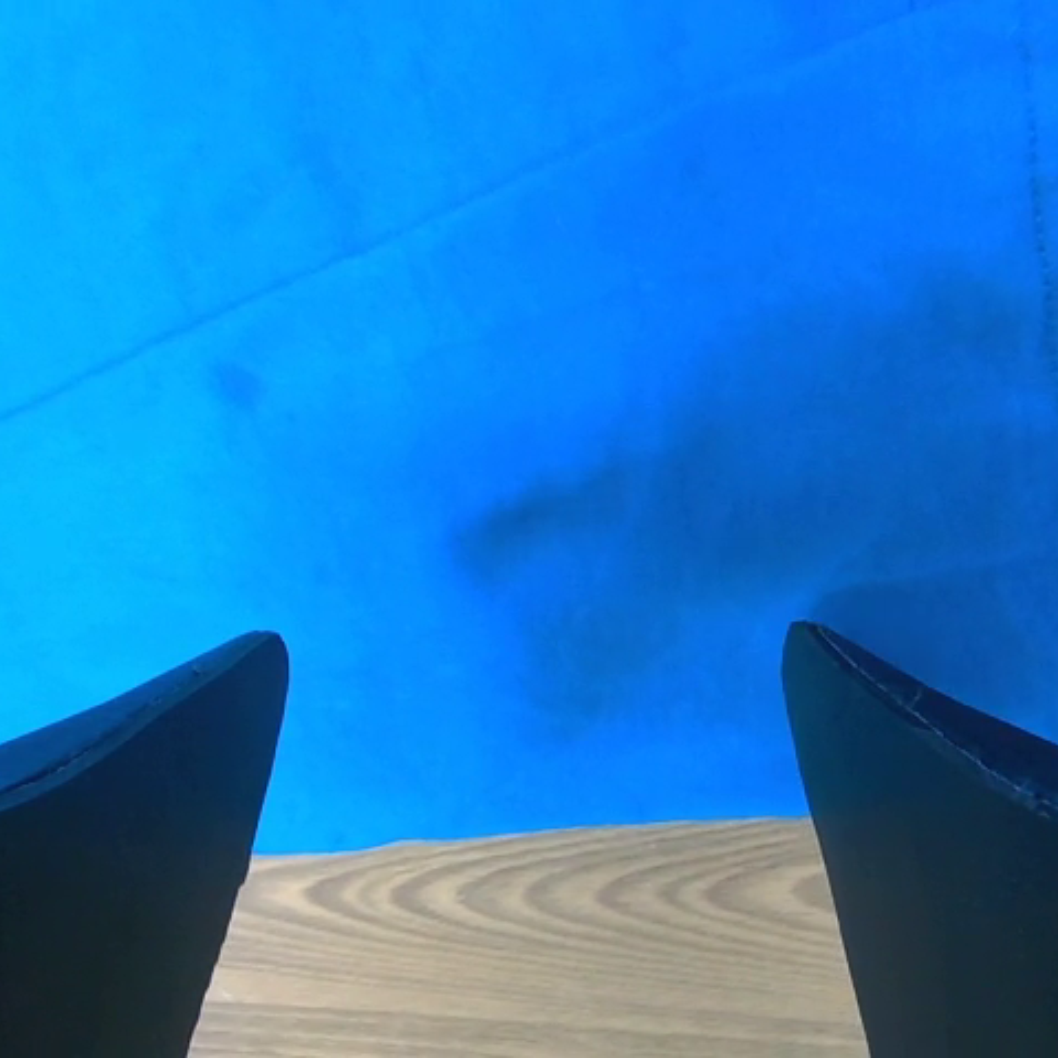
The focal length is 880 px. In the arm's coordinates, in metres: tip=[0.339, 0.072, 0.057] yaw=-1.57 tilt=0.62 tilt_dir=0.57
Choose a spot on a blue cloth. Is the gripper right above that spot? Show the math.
Blue cloth: pixel (521, 353)
Where the gripper would land: (583, 589)
Error right in the image ~ -0.010 m
Error up in the image ~ 0.046 m
Image right, in the arm's axes = (cos(yaw), sin(yaw)) = (cos(-1.57), sin(-1.57)) = (0.001, -1.000)
Image up, in the arm's axes = (-sin(yaw), cos(yaw)) = (1.000, 0.001)
Move = error right * image right + error up * image up = -0.010 * (0.001, -1.000) + 0.046 * (1.000, 0.001) = (0.046, 0.010) m
Target = tip + move = (0.339, 0.072) + (0.046, 0.010) = (0.385, 0.082) m
Length of the move = sqrt(0.046**2 + 0.010**2) = 0.047 m
Lined up (within 0.02 m)? 0.047 >= 0.02, so no
